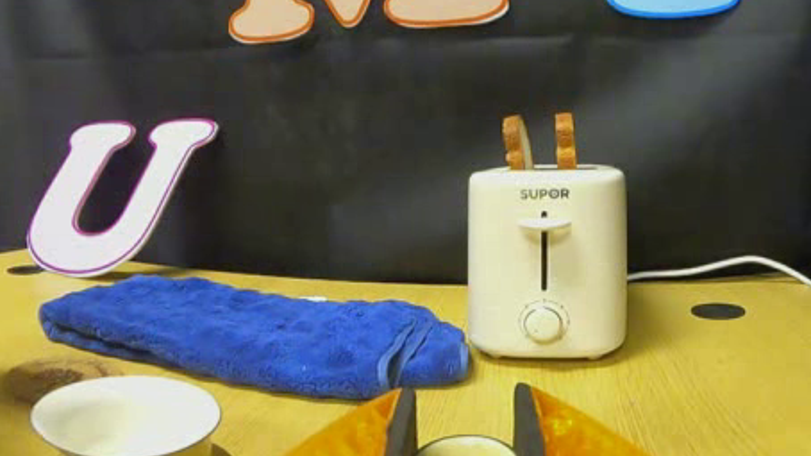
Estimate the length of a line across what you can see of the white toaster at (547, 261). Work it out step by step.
Actual size ≈ 12.5 cm
Edges: (468, 261), (626, 261)
Size in pixels = 626 - 468 = 158 px
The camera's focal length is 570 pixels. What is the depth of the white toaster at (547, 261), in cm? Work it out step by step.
Distance = focal length × actual size / size in pixels = 570 × 12.5 / 158 = 45.1 cm
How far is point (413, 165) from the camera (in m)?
0.74
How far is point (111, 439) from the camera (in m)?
0.20
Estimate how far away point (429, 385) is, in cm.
39.1
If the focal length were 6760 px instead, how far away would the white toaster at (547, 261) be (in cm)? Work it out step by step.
Distance = focal length × actual size / size in pixels = 6760 × 12.5 / 158 = 534.8 cm
